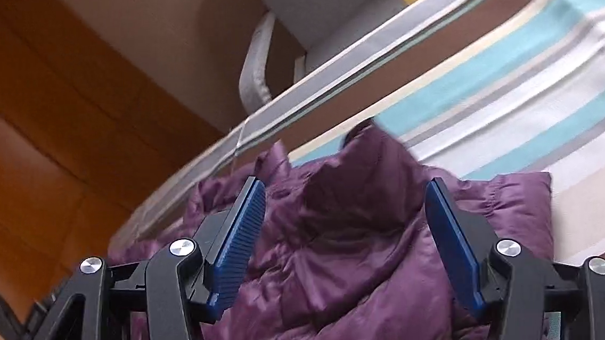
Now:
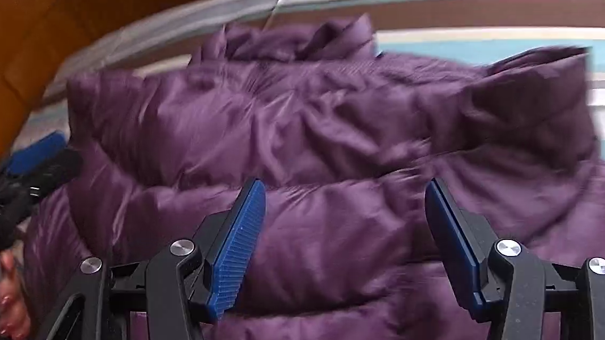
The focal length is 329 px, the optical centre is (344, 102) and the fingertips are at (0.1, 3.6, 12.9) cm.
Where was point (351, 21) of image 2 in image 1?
[271, 147]
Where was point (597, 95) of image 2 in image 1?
[489, 112]
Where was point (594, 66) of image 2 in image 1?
[482, 82]
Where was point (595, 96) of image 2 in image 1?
[486, 115]
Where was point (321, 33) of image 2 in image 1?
[257, 167]
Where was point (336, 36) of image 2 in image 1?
[264, 165]
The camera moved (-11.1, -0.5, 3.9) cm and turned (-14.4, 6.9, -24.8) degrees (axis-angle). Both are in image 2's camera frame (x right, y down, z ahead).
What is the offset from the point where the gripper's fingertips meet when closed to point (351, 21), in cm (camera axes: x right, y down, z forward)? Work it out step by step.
Match in image 1: (271, 147)
Lens distortion: small
Without the rotation = (271, 147) rotated by (14.4, -6.9, 24.8) degrees = (233, 21)
Disparity in x = 233 - 351 = -118 px
Pixels from centre = 233 - 344 = -111 px
Depth = (focal length * move right - pixels from centre * move ahead) / disparity = (329 * (-11.1) - (-111) * 3.9) / (-118) = (-3651.9 - (-432.9)) / (-118) = -3219 / (-118) = 27.3 cm
Right of the camera ≈ 0.6 cm
Down from the camera ≈ -6.9 cm
From the fingertips = (right, down, depth) - fingertips = (0.6, -6.9, 27.3) - (0.1, 3.6, 12.9) = (0.5, -10.5, 14.4) cm
Between the fingers? no
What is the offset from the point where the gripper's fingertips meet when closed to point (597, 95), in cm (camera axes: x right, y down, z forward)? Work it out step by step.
Match in image 1: (489, 112)
Lens distortion: too large to triangulate
Depth by eye ≈ 18.8 cm
Right of the camera ≈ 18.6 cm
Down from the camera ≈ -0.5 cm
From the fingertips = (right, down, depth) - fingertips = (18.6, -0.5, 18.8) - (0.1, 3.6, 12.9) = (18.5, -4.1, 5.9) cm
Between the fingers? no
